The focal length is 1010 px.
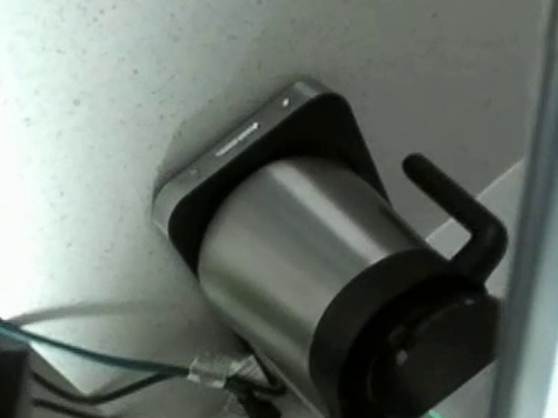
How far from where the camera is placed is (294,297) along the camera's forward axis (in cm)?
70.9

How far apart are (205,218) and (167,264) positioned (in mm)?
74

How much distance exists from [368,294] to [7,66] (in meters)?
0.28

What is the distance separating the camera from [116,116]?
72.5cm

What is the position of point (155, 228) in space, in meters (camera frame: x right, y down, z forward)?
(-0.098, 0.015, 0.796)

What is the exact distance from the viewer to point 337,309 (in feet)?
2.22

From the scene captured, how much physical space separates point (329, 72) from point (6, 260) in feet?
0.96

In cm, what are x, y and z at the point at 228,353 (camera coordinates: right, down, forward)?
(-4.6, 13.0, 90.3)

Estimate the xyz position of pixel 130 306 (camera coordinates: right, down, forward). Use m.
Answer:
(-0.122, 0.080, 0.822)

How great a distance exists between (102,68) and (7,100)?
71mm

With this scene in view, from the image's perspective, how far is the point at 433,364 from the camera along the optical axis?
2.064ft

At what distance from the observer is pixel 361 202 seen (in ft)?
2.49

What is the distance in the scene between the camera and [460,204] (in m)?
0.75

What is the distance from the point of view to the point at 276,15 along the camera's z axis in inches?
30.04

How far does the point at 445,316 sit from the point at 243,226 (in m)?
0.17

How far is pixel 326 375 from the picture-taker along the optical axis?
0.68 metres

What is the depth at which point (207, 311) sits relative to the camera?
874 mm

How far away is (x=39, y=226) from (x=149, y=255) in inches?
4.21
